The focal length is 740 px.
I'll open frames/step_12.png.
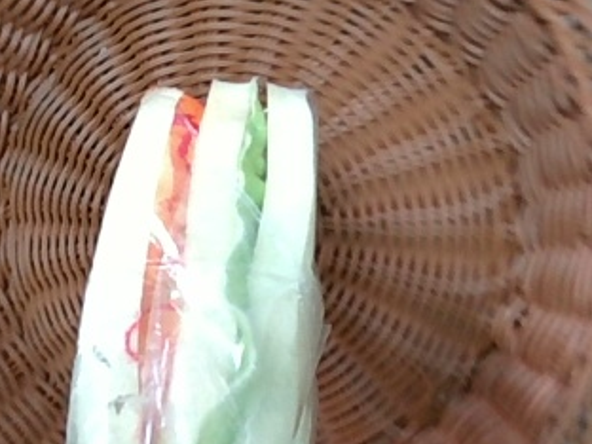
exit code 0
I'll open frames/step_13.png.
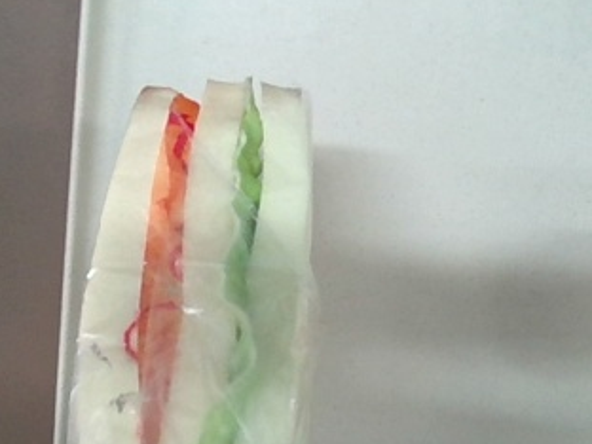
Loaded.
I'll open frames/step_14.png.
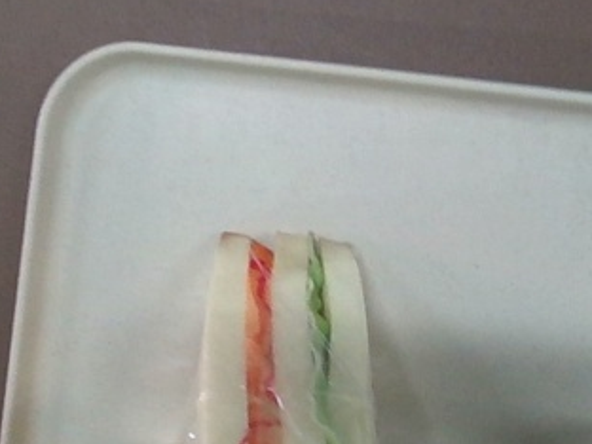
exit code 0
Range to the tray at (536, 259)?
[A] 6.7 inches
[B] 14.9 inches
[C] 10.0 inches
[C]
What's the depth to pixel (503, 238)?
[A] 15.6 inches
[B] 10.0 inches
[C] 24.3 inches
[B]
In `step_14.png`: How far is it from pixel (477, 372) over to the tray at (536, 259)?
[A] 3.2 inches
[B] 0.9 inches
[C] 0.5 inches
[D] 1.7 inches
[D]
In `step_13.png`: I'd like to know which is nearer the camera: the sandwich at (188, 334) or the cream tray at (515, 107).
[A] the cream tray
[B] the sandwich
[B]
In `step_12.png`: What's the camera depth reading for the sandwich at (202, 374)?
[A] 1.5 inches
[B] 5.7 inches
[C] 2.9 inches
[B]
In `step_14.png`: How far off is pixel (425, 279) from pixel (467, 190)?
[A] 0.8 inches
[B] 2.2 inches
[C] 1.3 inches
[C]
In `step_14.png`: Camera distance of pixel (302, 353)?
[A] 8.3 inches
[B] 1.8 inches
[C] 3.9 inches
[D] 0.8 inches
[A]
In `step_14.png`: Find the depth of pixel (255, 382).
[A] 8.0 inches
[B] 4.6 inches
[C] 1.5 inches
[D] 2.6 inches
[A]
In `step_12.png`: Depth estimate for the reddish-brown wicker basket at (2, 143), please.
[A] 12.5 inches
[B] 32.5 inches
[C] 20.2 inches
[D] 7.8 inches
[A]
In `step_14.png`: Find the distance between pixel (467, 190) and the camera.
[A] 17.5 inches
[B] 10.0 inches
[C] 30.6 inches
[B]
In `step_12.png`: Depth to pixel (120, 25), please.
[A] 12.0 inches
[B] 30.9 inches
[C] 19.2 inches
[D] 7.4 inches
[A]
